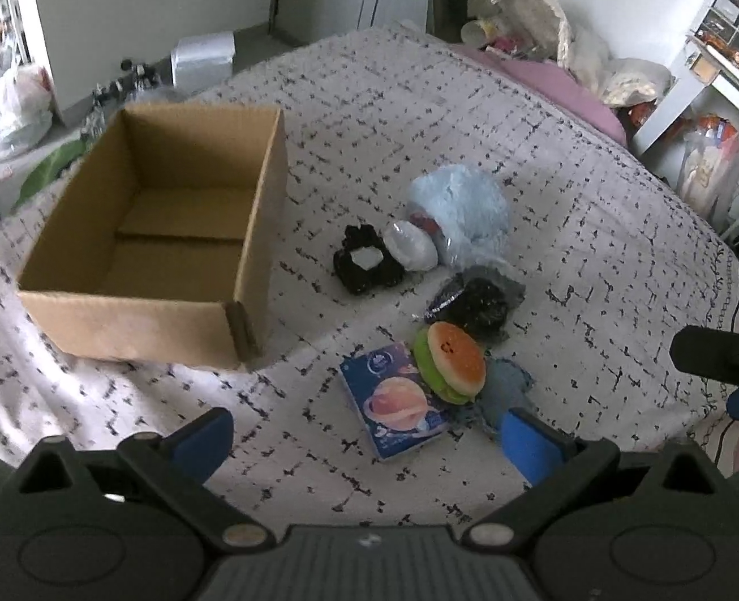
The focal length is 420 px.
Prompt: The point at column 504, row 186 is further than the point at column 162, row 149 by how much? Report lengths in m. Number only.
Response: 0.112

Prompt: If I'm looking through this camera, how far away is the point at column 563, row 412? Report lengths in m. Number only.
Response: 0.301

Prompt: Find the distance between the point at column 722, row 196 and the camera. Report lengths in m. Number only.
Response: 0.686

Prompt: Depth comparison between the point at column 90, row 136 and the point at column 111, row 422: which is farther?
Response: point at column 90, row 136

